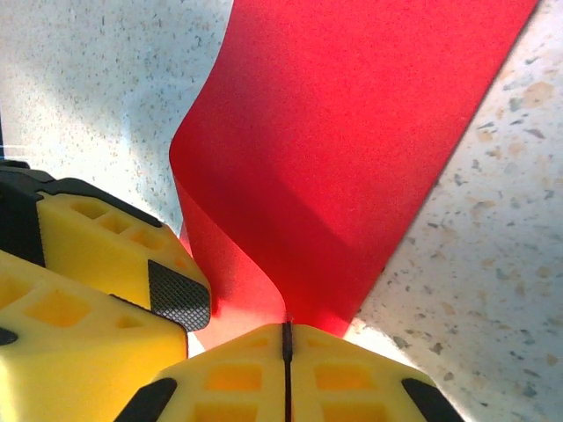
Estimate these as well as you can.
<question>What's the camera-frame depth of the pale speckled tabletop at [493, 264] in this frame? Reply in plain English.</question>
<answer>The camera sees the pale speckled tabletop at [493, 264] at a depth of 7.6 centimeters.</answer>
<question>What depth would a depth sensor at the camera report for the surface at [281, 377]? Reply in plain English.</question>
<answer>The distance from the camera to the surface at [281, 377] comes out to 6.4 centimeters.</answer>
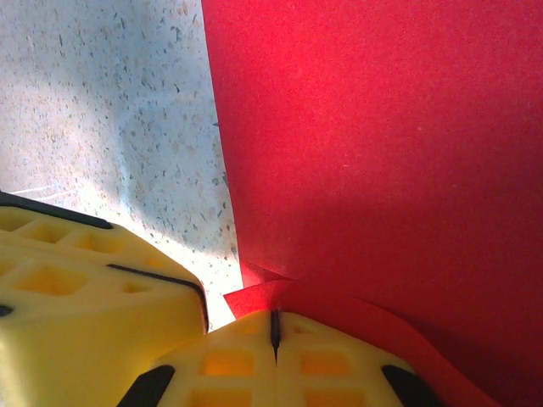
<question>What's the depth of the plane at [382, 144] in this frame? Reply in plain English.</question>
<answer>The camera sees the plane at [382, 144] at a depth of 6.0 centimeters.</answer>
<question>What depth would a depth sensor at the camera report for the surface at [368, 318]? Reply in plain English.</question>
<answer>The distance from the camera to the surface at [368, 318] comes out to 7.1 centimeters.</answer>
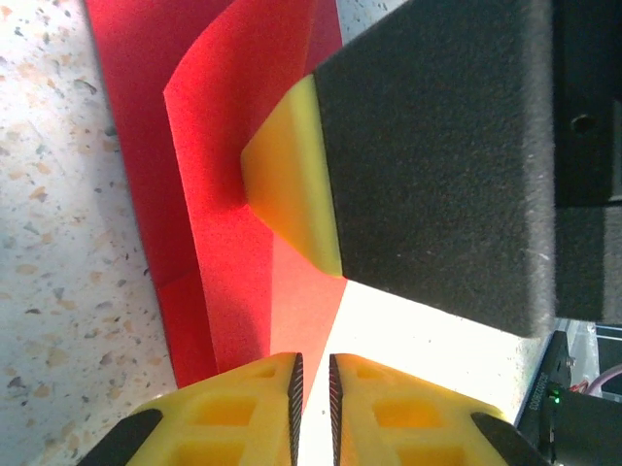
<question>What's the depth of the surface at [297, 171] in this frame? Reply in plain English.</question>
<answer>The camera sees the surface at [297, 171] at a depth of 7.0 centimeters.</answer>
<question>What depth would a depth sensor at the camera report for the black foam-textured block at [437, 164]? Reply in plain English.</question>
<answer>The distance from the camera to the black foam-textured block at [437, 164] comes out to 5.8 centimeters.</answer>
